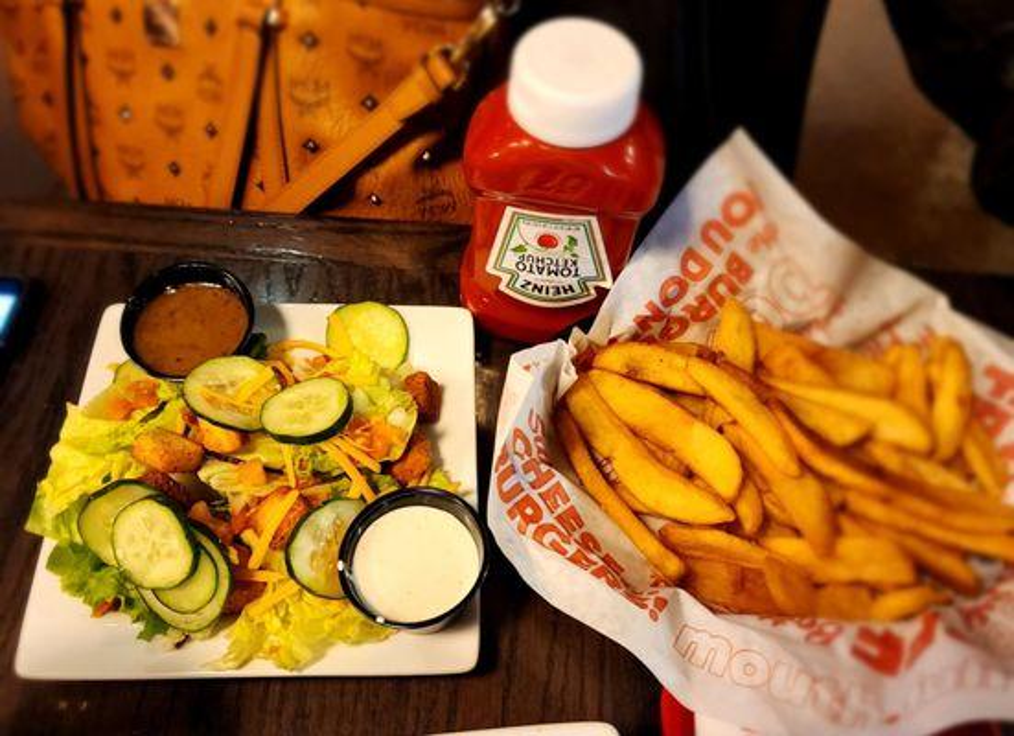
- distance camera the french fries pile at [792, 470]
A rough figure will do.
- 55 centimetres
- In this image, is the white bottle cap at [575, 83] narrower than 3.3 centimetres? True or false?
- false
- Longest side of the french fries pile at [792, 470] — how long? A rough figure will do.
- 20 centimetres
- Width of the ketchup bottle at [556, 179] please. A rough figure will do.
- 10 centimetres
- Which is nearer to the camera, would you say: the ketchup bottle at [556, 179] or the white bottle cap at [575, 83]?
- the white bottle cap
